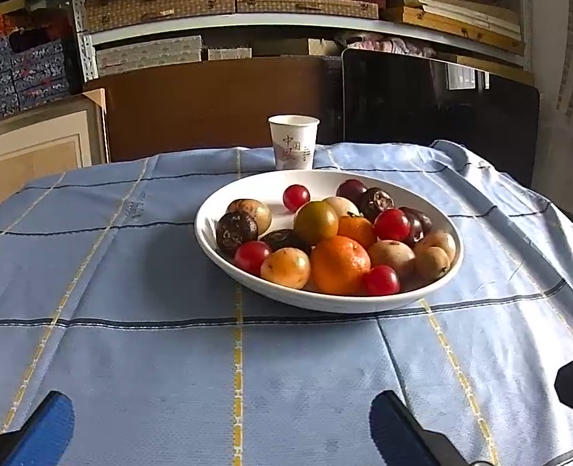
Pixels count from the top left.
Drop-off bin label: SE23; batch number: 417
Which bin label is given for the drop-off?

The drop-off bin label is SE23.

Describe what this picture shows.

A white bowl of assorted fruit and vegetables sits on a table covered with a blue cloth, with a paper cup behind it and a dark screen and shelf in the background.

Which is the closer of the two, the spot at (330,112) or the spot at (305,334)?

The spot at (305,334)

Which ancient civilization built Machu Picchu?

The Inca

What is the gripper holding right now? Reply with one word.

Nothing

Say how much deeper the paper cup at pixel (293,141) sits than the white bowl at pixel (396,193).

~3.2 in

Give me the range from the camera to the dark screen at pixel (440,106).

~50.8 in

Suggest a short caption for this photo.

Fruit and vegetables on a table

